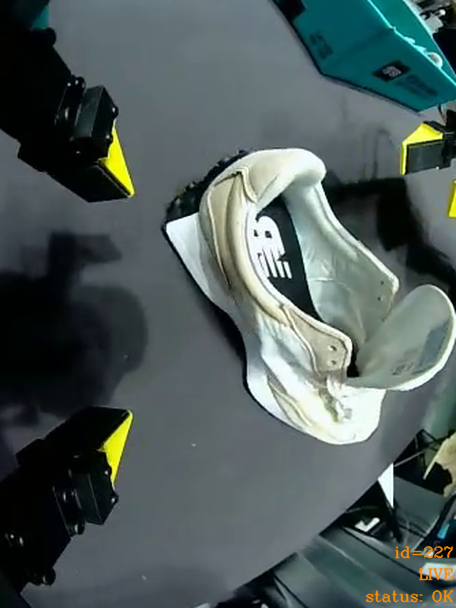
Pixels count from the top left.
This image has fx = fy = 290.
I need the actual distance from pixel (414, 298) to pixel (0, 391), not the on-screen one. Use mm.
304 mm
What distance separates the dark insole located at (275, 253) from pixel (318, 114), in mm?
approx 242 mm
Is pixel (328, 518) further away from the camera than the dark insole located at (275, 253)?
Yes
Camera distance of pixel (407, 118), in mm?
Around 420 mm.
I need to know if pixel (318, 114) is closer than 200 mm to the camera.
No
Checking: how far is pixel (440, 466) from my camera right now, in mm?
Roughly 1423 mm from the viewpoint.
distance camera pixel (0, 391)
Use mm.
163 mm, roughly.
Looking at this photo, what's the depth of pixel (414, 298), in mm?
It's 161 mm away.
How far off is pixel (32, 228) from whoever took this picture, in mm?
Around 176 mm.
